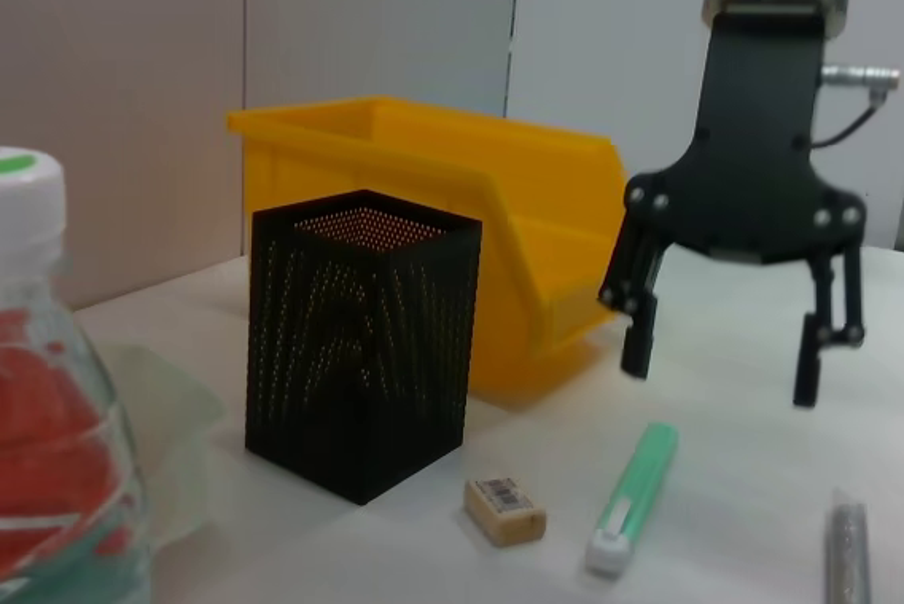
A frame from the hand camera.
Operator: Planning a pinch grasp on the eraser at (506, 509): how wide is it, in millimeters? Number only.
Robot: 23
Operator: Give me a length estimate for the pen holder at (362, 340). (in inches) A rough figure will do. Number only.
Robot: 6
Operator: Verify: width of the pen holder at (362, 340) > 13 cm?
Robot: no
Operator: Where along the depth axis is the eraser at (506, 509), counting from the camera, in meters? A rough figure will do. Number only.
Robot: 0.39
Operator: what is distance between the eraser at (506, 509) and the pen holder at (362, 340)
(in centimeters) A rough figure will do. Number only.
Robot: 9
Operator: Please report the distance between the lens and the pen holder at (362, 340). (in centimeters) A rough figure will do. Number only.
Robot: 38
